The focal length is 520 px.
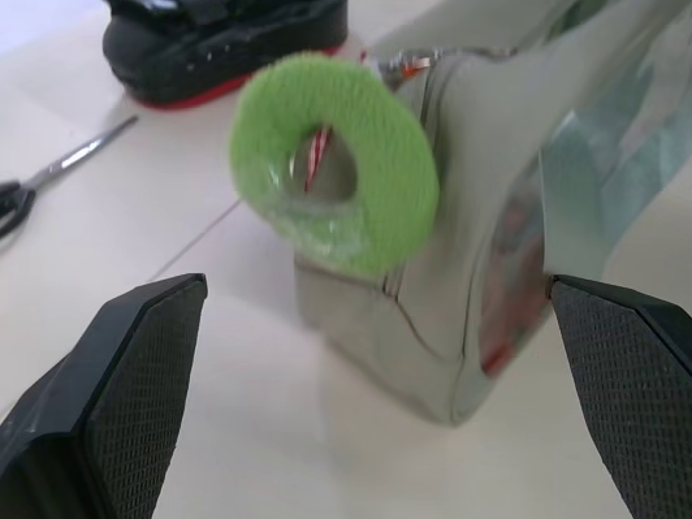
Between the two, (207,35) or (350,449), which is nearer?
(350,449)

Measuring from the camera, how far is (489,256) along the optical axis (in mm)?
167

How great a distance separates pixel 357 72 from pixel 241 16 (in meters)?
0.32

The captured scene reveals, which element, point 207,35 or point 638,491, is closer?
point 638,491

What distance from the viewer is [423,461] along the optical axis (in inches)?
8.81

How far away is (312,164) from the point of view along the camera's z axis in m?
0.18

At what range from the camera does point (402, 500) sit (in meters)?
0.21

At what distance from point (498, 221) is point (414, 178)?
0.03 meters

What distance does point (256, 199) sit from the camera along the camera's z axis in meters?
0.17

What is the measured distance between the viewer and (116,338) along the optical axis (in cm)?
6.9

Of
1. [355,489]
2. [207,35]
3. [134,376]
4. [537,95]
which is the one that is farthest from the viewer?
[207,35]

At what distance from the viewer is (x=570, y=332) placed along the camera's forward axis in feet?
0.32

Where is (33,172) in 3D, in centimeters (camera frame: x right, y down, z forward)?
(-24.5, -6.9, 39.1)

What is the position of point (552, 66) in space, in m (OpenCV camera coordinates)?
(0.065, -0.061, 0.161)

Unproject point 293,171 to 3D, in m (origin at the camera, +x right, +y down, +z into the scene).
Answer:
(-0.018, -0.030, 0.175)

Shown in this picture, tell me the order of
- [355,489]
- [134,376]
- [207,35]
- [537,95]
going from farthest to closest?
[207,35]
[355,489]
[537,95]
[134,376]

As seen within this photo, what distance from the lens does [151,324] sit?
0.07 metres

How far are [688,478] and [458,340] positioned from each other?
12.4cm

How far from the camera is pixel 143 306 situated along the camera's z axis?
0.08 m

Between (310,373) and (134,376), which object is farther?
(310,373)

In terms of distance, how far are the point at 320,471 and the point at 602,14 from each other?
21.1 centimetres

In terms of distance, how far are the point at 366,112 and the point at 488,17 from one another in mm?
81

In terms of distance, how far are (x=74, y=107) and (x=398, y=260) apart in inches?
16.29
